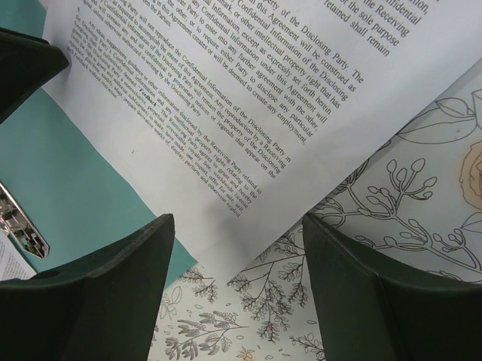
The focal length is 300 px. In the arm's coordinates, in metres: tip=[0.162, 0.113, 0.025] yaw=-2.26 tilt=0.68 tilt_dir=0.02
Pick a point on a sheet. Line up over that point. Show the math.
Sheet: pixel (233, 110)
Spot straight below the gripper: (252, 209)
Offset right in the image ≈ -0.012 m
Offset up in the image ≈ 0.052 m
Image right, in the arm's axes = (cos(yaw), sin(yaw)) = (cos(-2.26), sin(-2.26)) = (-0.636, -0.772)
Image up, in the arm's axes = (-sin(yaw), cos(yaw)) = (0.772, -0.636)
Move = offset right × image right + offset up × image up = -0.012 × (-0.636, -0.772) + 0.052 × (0.772, -0.636) = (0.048, -0.024) m
New position = tip + move = (0.162, 0.113) + (0.048, -0.024) = (0.210, 0.089) m
Length of the move = √(0.048² + (-0.024)²) = 0.054 m
Lined up already (within 0.02 m)? 0.054 ≥ 0.02, so no
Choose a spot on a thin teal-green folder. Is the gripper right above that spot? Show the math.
Thin teal-green folder: pixel (80, 204)
Spot straight below the gripper: (252, 209)
Offset right in the image ≈ -0.162 m
Offset up in the image ≈ -0.035 m
Image right, in the arm's axes = (cos(yaw), sin(yaw)) = (cos(-2.26), sin(-2.26)) = (-0.636, -0.772)
Image up, in the arm's axes = (-sin(yaw), cos(yaw)) = (0.772, -0.636)
Move = offset right × image right + offset up × image up = -0.162 × (-0.636, -0.772) + (-0.035) × (0.772, -0.636) = (0.076, 0.147) m
New position = tip + move = (0.162, 0.113) + (0.076, 0.147) = (0.238, 0.260) m
Length of the move = √(0.076² + 0.147²) = 0.165 m
Lined up (within 0.02 m)? 0.165 ≥ 0.02, so no
